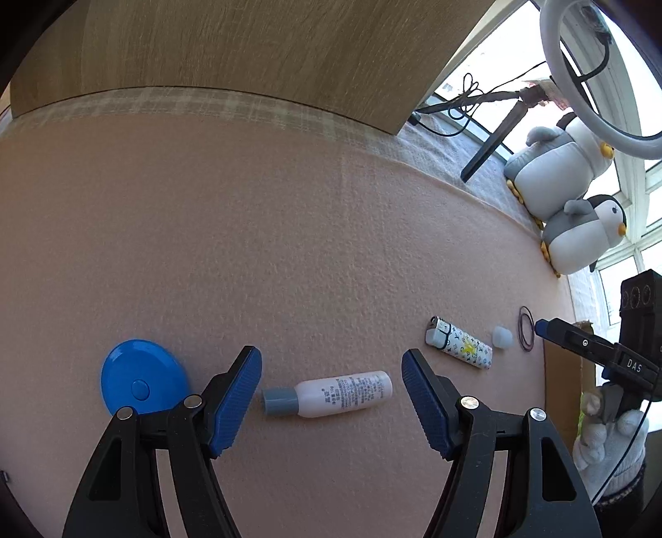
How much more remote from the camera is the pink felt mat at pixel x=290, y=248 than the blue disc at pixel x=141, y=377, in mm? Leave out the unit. 68
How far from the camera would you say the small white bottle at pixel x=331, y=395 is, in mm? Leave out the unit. 121
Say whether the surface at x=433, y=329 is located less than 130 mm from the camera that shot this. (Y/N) N
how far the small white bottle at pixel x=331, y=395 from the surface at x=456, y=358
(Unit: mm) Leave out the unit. 123
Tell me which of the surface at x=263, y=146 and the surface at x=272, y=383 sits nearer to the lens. surface at x=272, y=383
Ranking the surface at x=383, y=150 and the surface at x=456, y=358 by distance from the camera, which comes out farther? surface at x=383, y=150
